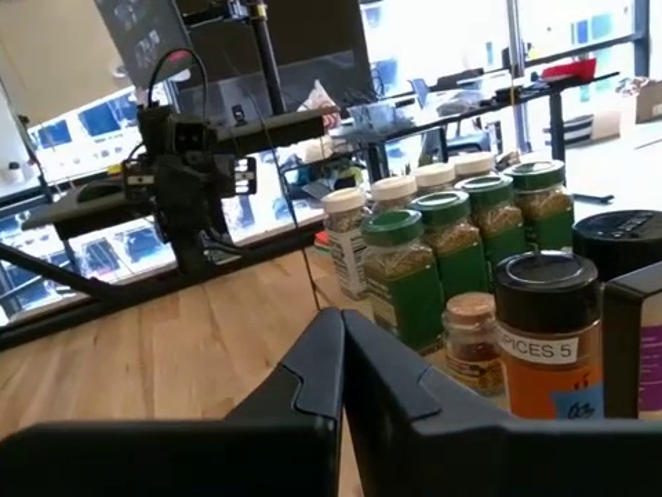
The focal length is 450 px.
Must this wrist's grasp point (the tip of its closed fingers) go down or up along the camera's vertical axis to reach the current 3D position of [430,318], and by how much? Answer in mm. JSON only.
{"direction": "down", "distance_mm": 33}

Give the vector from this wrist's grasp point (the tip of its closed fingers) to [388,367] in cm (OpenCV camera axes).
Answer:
(0.7, 0.1, -3.6)

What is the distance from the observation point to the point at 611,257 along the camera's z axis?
21.1 centimetres

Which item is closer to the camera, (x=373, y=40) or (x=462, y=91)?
(x=462, y=91)

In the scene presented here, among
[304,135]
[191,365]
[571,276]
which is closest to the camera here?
[571,276]

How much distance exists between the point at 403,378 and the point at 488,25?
4.365 meters

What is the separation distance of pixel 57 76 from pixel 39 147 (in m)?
0.497

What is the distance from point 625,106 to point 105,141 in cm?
433.2

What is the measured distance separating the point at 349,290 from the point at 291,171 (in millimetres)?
2792

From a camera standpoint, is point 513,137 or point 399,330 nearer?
point 399,330

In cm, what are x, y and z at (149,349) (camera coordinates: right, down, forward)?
(-23.3, 13.0, 55.7)

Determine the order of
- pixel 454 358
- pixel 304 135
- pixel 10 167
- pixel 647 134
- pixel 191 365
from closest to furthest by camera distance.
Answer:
pixel 454 358, pixel 191 365, pixel 304 135, pixel 10 167, pixel 647 134

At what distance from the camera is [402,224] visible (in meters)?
0.320

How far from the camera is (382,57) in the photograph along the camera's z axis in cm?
362.3

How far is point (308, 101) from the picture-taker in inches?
131.37

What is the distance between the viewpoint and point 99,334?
0.637m

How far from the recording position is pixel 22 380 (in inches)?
21.62

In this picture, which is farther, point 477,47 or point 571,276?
point 477,47

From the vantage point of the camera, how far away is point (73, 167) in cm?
304.6

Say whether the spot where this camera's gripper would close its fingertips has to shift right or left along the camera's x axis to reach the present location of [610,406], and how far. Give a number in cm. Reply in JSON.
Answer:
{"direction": "right", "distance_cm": 8.1}

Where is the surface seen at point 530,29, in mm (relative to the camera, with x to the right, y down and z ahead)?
(1686, -1859, 3902)

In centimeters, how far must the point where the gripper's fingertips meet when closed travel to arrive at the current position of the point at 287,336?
41.8

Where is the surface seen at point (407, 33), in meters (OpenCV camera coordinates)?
(0.610, -1.725, 3.634)

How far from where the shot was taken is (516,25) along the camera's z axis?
12.495ft

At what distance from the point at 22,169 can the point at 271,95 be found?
2228 millimetres

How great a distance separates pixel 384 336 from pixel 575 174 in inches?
153.64

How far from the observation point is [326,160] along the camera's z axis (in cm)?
315.0
